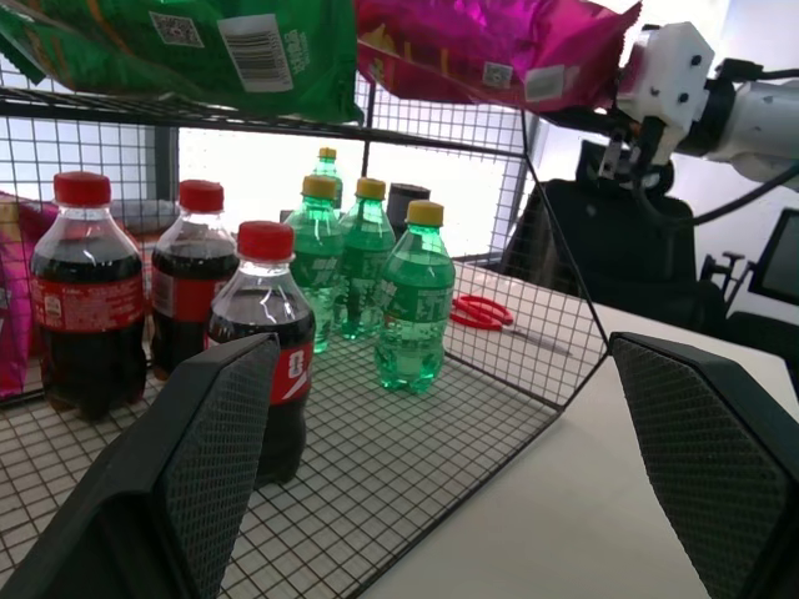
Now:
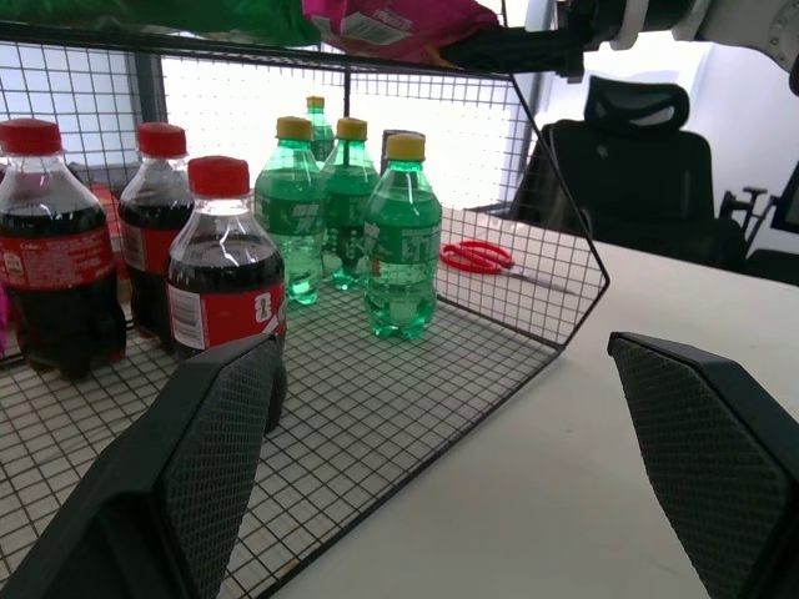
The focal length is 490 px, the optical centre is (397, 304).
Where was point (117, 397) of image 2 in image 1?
hidden
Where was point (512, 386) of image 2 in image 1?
[516, 445]
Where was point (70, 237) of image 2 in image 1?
[110, 284]
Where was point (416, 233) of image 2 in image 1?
[431, 294]
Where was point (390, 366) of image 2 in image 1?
[399, 419]
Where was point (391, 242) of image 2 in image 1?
[407, 301]
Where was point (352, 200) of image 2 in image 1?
[366, 255]
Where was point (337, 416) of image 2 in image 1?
[351, 468]
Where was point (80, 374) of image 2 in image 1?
[99, 415]
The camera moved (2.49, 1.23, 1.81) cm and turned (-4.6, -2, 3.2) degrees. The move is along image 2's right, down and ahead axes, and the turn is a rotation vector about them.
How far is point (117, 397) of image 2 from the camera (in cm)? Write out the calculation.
In image 1: hidden, so can't triangulate
Depth: about 31.4 cm
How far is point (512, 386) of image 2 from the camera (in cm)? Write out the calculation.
In image 1: (516, 445)
Lens distortion: small
Corrected for the turn = (516, 445) rotated by (4.6, 2, -3.2) degrees = (538, 397)
Shift in x = 538 - 512 = 26 px
Pixels from centre = 538 - 397 = 141 px
Depth = (focal length * move right - pixels from centre * move ahead) / shift = (490 * 2.49 - 141 * 1.81) / 26 = (1220.1 - 255.21) / 26 = 964.89 / 26 = 37.1 cm
